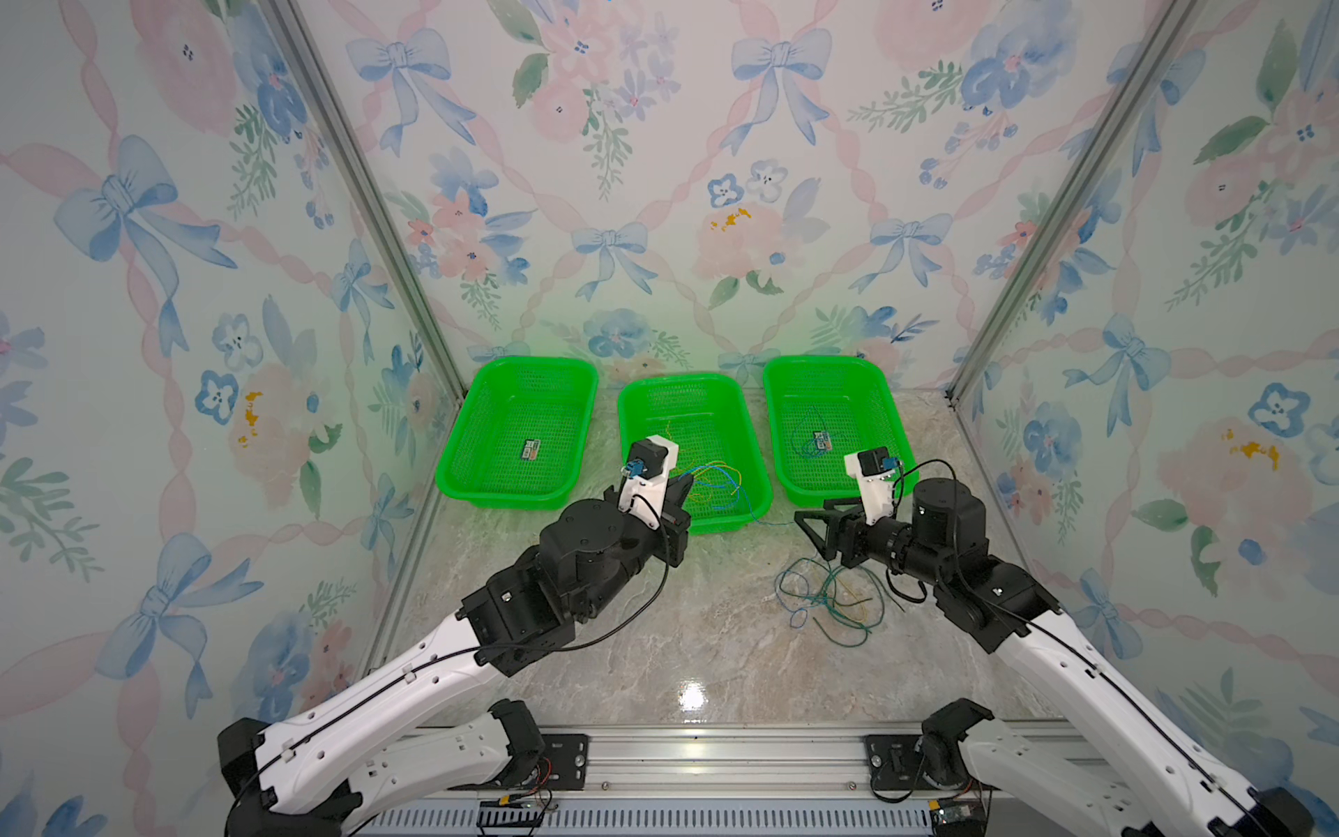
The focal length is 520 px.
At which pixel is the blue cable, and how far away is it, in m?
(803, 434), 1.155 m
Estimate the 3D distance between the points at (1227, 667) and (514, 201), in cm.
123.2
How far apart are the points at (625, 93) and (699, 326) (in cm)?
45.5
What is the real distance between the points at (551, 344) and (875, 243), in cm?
69.4
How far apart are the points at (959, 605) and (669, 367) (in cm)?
83.6
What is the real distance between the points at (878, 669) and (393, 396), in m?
1.001
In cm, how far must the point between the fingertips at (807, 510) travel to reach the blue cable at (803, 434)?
44.4
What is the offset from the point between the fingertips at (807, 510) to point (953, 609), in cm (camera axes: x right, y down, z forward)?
10.1, 7.7, -19.9
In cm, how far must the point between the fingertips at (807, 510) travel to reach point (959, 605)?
24.1
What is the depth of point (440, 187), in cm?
90.1
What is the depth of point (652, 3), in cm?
72.2
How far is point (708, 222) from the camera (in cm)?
95.4
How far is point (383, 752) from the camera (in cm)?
43.7
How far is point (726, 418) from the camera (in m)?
1.170
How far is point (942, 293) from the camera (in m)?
1.061
